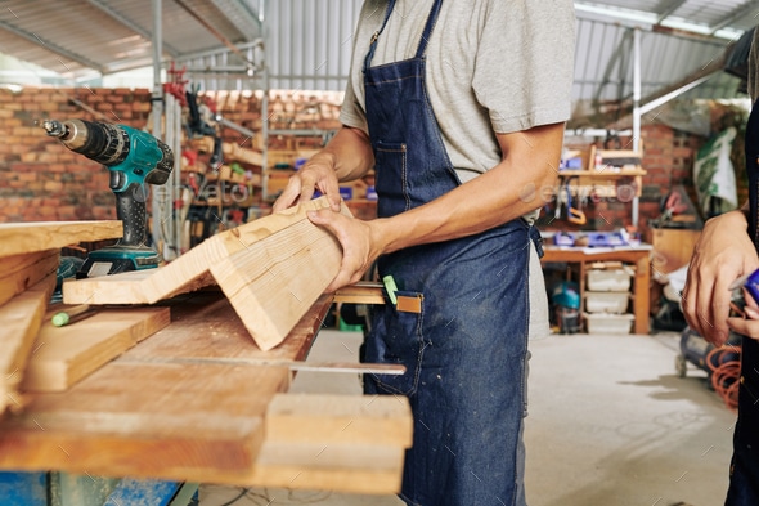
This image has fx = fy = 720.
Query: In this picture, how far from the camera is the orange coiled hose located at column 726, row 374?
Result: 3.393m from the camera.
